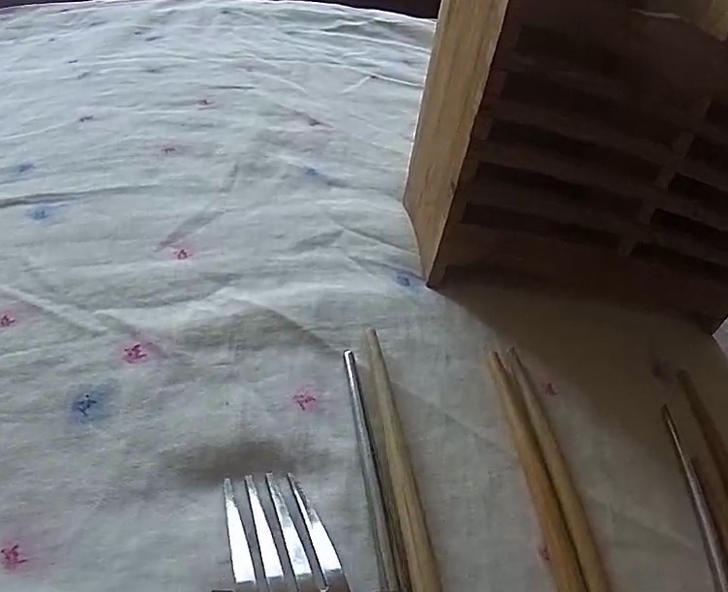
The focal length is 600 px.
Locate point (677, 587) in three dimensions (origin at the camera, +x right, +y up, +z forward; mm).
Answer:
(93, -76, 139)

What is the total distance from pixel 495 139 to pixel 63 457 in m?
0.150

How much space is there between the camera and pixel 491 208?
192mm

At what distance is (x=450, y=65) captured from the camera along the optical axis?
194 mm

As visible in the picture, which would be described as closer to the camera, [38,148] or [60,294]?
[60,294]

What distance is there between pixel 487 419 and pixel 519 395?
0.051 feet

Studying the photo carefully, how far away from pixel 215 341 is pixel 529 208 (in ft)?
0.356

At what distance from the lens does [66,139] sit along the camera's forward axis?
0.814 feet

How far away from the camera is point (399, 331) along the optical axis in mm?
188

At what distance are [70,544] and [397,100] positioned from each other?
28.8 cm

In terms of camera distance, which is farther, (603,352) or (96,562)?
(603,352)

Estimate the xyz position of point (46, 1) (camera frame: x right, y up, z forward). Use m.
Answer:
(-0.600, 0.652, 0.993)

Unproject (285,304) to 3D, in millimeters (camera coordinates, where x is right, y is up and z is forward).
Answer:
(-24, -3, 186)

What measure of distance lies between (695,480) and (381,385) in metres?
0.110

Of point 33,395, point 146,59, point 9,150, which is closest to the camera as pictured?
point 33,395

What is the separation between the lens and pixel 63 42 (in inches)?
13.87

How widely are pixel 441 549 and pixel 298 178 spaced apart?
0.164m

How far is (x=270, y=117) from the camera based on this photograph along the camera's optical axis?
286 millimetres

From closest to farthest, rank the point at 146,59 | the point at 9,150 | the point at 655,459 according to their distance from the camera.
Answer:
the point at 655,459 → the point at 9,150 → the point at 146,59

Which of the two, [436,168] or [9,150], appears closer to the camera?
[436,168]

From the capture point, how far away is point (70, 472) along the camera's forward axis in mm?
129

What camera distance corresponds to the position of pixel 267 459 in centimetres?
14.4

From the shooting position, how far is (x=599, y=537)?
0.147 meters
